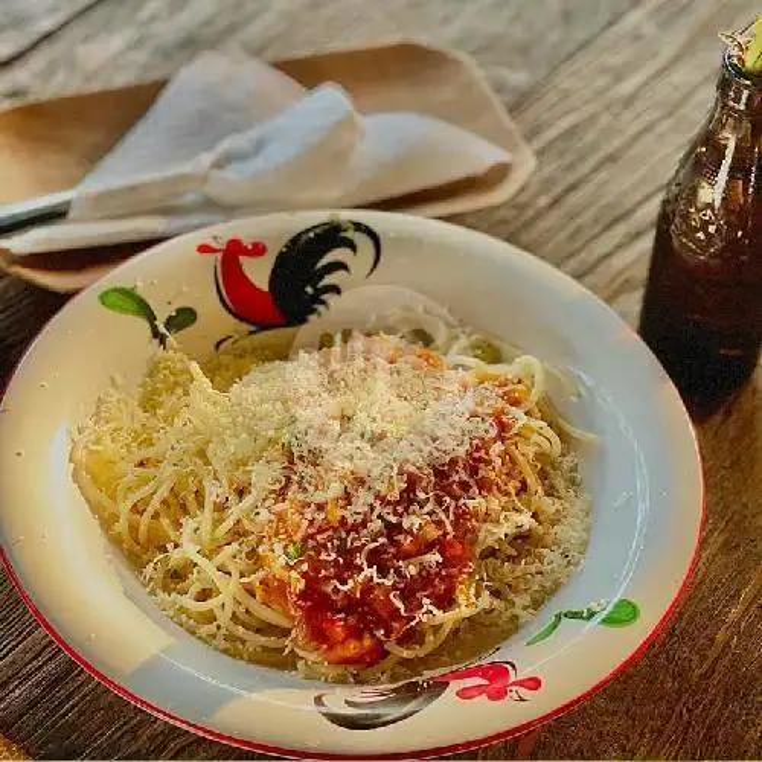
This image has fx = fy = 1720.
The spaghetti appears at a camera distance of 55.4 cm.
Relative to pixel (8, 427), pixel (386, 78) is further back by 18.8 cm.
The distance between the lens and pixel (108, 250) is 65.6 cm.
